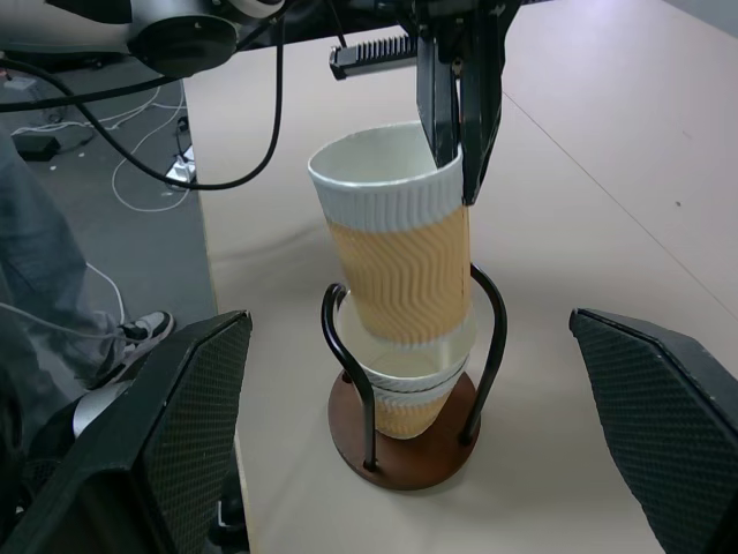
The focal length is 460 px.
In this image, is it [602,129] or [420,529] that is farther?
[602,129]

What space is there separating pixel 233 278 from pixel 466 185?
0.904 ft

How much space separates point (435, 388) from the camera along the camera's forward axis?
22.6 cm

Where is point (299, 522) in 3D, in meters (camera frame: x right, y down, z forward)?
(-0.040, 0.149, 0.281)

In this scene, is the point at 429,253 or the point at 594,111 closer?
the point at 429,253

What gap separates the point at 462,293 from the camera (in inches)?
8.18

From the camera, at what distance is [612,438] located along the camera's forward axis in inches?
3.49

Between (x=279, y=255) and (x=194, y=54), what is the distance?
174 millimetres

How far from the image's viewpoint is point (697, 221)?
0.430 metres

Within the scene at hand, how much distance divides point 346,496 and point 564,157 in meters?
0.407

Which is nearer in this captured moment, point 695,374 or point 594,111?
point 695,374

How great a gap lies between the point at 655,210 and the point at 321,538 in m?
0.411

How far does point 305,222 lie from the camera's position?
44.2 cm

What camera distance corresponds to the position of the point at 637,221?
0.433m

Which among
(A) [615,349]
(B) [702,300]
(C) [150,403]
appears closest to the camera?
(C) [150,403]

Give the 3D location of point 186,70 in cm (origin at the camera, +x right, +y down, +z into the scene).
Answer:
(-12.7, -14.8, 32.5)

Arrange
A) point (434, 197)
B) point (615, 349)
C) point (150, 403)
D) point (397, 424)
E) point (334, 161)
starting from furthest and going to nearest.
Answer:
point (397, 424)
point (334, 161)
point (434, 197)
point (615, 349)
point (150, 403)

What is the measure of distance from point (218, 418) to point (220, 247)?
0.366 metres

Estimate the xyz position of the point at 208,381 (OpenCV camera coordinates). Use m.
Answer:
(-0.026, 0.017, 0.078)

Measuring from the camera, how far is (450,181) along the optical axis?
16.7cm

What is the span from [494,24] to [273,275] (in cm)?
28.1

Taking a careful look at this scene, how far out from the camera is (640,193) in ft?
1.496

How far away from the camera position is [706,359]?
2.83 inches
